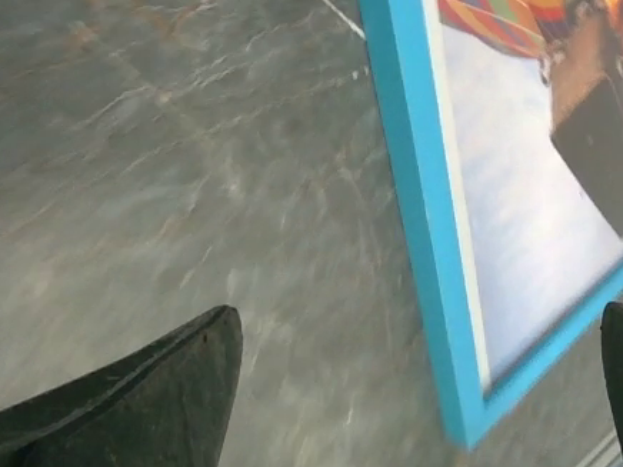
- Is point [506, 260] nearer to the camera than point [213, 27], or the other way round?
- Point [213, 27].
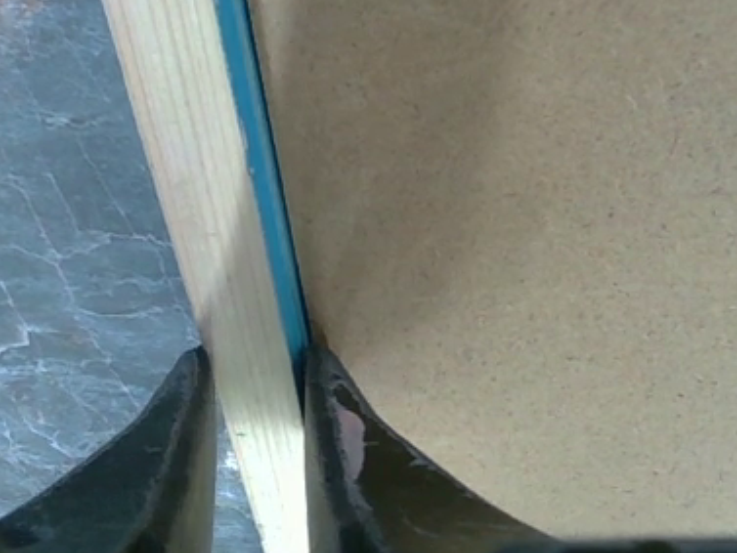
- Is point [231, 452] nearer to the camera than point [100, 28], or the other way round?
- Point [100, 28].
